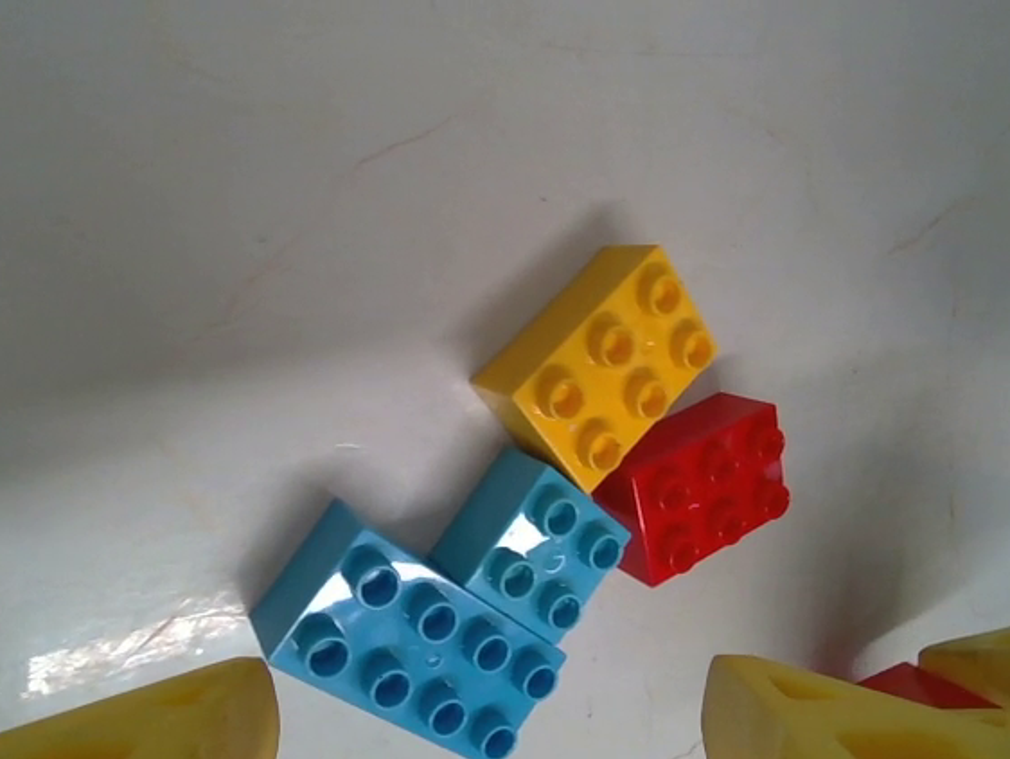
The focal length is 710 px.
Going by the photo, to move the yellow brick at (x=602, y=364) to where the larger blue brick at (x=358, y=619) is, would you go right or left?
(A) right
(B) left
(B)
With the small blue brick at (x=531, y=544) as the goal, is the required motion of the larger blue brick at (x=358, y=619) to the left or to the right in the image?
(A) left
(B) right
(B)
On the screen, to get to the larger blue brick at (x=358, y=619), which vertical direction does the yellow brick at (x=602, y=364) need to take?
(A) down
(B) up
(A)
